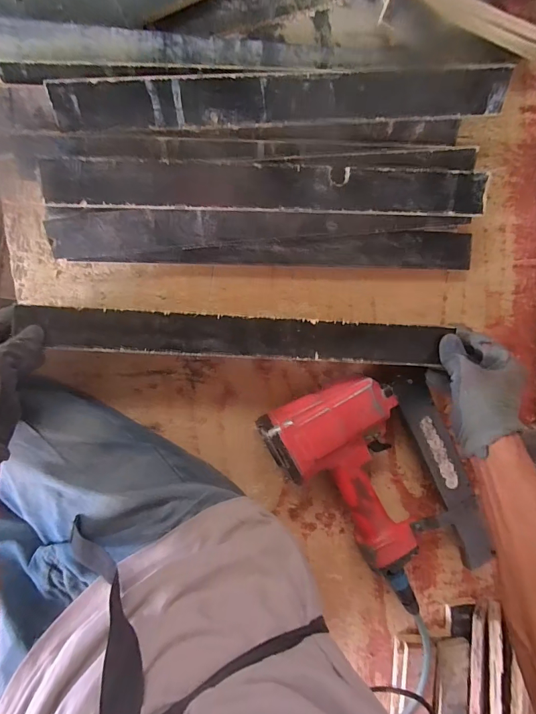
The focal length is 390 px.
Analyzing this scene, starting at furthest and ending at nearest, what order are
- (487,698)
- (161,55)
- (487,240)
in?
(487,698), (487,240), (161,55)

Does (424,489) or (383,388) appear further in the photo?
(424,489)

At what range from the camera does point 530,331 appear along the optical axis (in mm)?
535

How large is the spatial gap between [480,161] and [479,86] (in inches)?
3.61

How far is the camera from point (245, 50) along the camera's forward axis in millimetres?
431

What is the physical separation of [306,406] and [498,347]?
8.63 inches

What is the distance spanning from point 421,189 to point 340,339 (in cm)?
19.1

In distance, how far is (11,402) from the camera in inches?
14.62

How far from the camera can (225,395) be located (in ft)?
1.709

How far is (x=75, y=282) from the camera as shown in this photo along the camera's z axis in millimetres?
483

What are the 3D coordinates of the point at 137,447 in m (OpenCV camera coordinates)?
(-0.146, 0.101, 0.432)

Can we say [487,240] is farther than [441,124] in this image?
Yes

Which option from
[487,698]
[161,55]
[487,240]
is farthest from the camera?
[487,698]

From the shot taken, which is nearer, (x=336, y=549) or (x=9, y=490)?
(x=9, y=490)

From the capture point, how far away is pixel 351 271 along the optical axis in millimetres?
494

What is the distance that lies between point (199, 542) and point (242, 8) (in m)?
0.597

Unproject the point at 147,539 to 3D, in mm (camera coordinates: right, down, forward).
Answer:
(-128, 194, 412)

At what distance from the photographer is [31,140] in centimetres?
42.1

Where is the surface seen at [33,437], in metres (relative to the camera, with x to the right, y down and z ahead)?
(-0.254, 0.087, 0.418)

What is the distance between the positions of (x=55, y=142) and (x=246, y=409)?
38.1cm

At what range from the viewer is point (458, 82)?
0.428 meters

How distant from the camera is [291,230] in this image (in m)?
0.463

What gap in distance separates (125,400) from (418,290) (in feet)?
1.357
